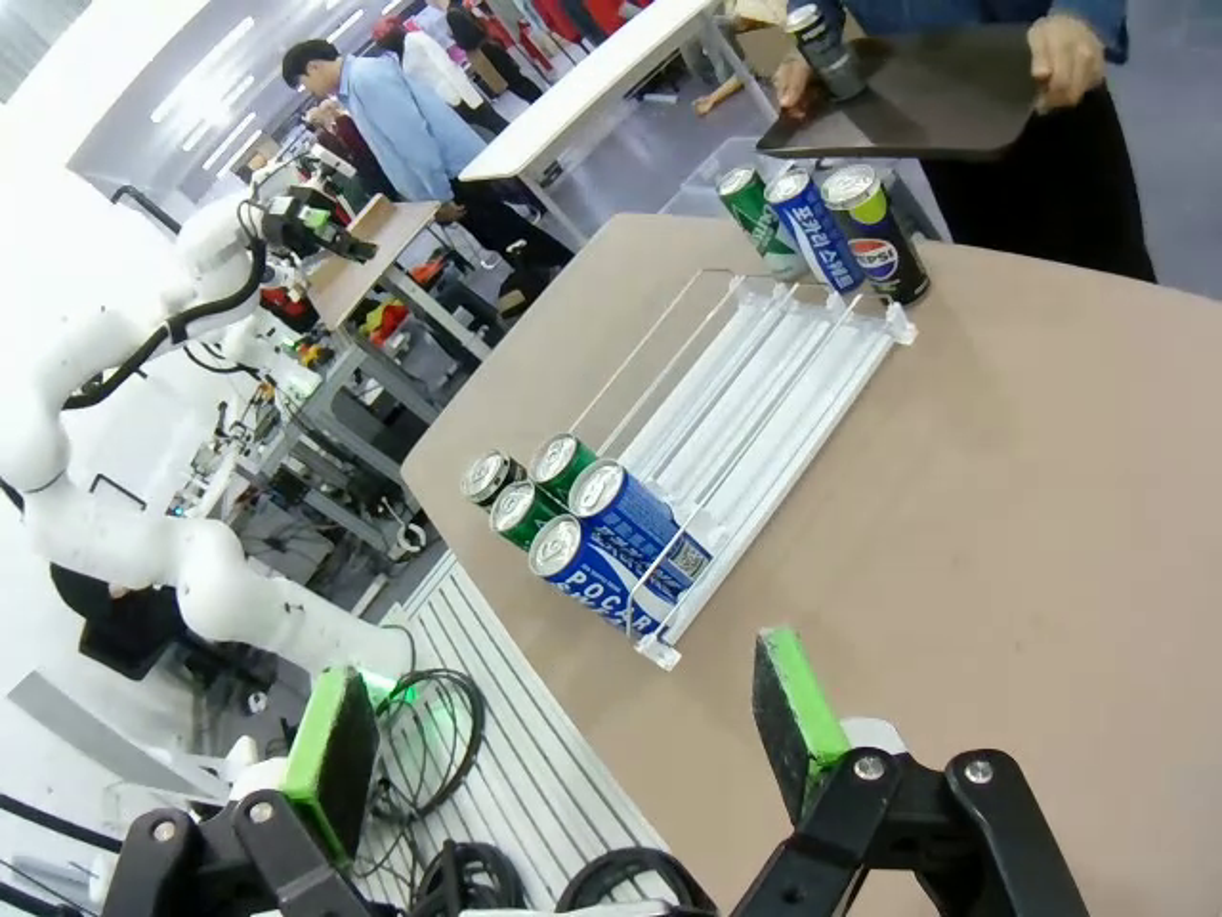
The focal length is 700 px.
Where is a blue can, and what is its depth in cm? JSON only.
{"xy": [566, 554], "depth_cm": 50.8}
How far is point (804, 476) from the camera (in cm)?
59.1
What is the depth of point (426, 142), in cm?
211.3
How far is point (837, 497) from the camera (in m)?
0.56
